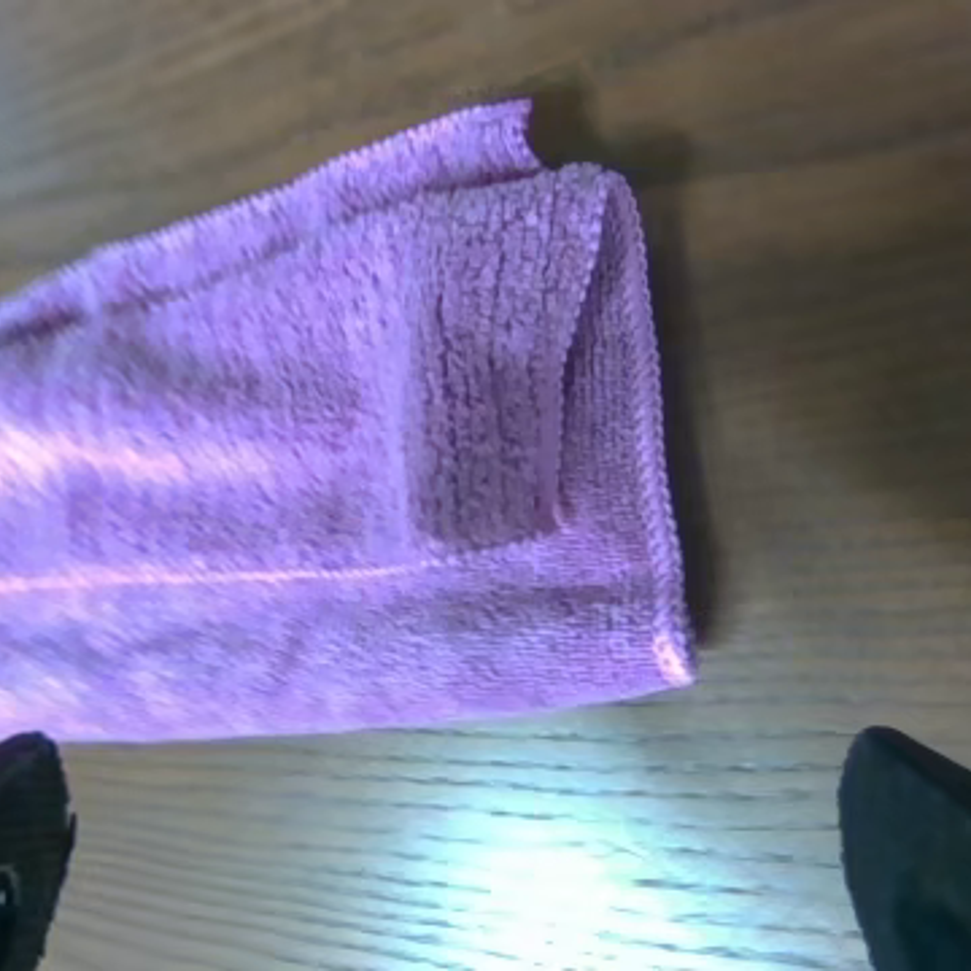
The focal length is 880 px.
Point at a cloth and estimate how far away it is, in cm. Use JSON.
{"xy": [227, 494], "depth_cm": 18.7}
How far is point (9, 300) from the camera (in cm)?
23.2
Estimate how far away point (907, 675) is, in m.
0.144
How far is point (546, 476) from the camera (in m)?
0.155
